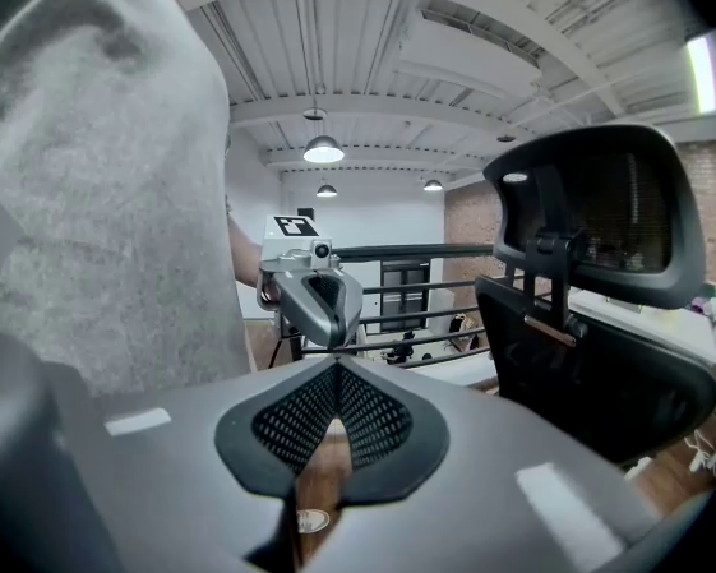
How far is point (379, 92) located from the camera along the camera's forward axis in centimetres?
187.4

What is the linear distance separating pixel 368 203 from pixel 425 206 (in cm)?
205.5

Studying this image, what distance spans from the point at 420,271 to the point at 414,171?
143.96 inches

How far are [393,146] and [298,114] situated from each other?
8.810ft

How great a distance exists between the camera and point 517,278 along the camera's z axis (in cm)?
116.4

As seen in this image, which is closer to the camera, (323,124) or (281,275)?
(281,275)

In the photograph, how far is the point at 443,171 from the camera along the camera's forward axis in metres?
5.656

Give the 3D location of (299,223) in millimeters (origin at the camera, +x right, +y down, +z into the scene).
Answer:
(-88, -94, 270)

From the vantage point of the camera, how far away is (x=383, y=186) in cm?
577.4

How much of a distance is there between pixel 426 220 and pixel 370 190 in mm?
2246

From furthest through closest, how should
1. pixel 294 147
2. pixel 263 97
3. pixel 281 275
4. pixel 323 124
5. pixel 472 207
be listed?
pixel 472 207 → pixel 294 147 → pixel 323 124 → pixel 263 97 → pixel 281 275

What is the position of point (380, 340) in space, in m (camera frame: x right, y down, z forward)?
(0.812, 1.881, 6.703)

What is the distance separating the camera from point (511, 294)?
1.032ft

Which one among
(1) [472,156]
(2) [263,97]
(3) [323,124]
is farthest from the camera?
(1) [472,156]

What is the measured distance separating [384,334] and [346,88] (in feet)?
22.303

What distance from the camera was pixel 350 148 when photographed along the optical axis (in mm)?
3759

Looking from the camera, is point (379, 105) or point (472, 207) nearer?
point (379, 105)

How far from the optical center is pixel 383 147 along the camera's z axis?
12.619 feet

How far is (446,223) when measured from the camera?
257.69 inches

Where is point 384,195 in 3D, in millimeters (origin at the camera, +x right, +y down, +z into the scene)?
(919, -2952, 5883)

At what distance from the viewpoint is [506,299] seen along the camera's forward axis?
32.9 cm

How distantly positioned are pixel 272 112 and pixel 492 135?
3769mm

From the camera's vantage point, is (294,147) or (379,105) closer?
(379,105)
